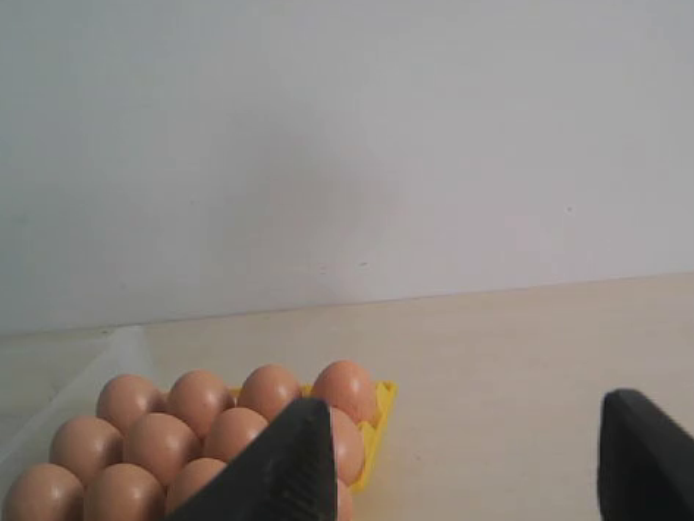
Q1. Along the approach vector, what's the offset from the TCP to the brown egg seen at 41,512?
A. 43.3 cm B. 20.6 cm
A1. B

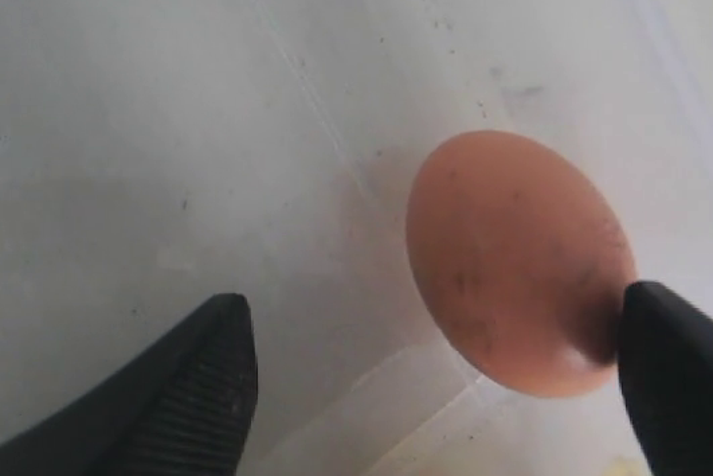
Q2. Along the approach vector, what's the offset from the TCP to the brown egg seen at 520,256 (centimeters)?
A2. 0.6 cm

